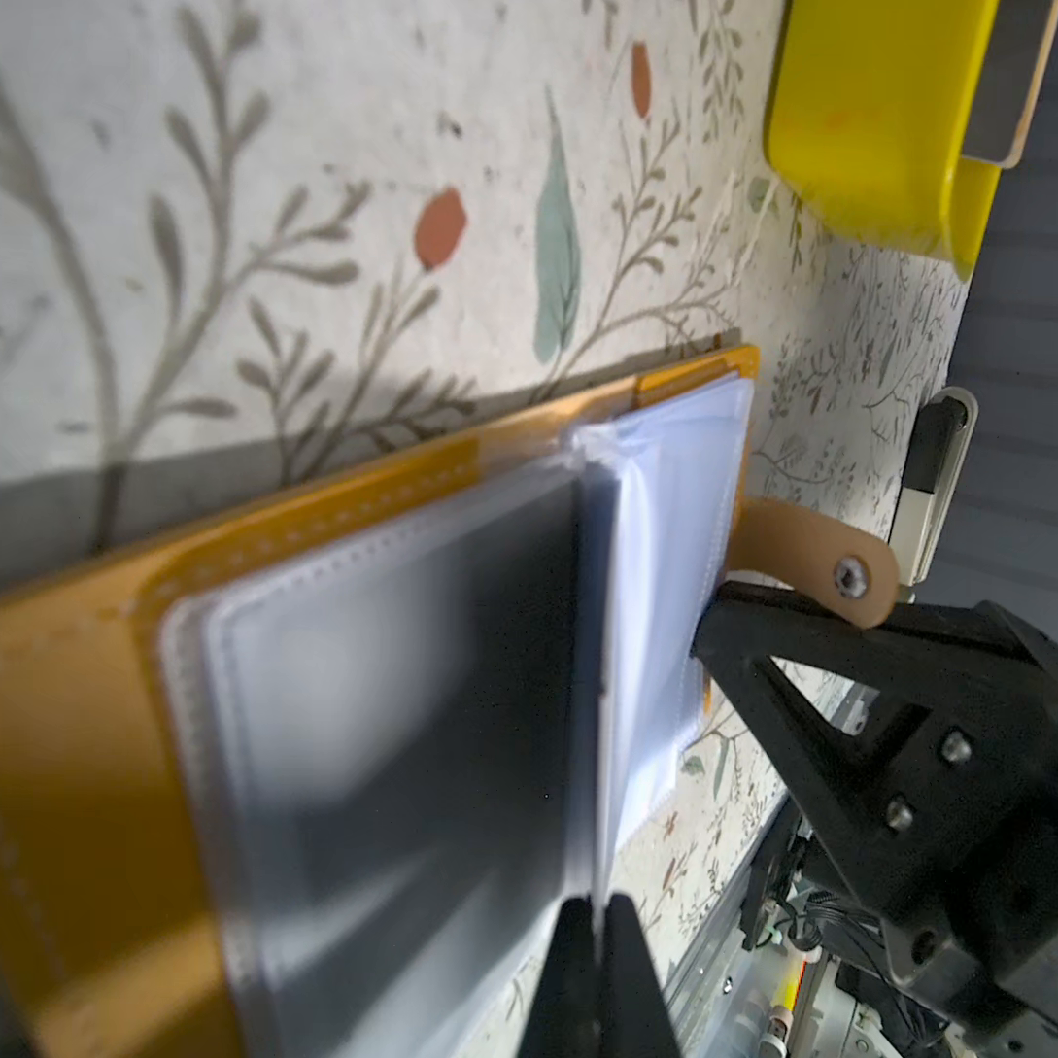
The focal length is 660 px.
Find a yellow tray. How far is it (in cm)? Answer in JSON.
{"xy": [887, 40], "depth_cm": 12.4}
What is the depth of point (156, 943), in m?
0.06
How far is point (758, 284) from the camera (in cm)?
16.5
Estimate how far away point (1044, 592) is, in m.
0.63
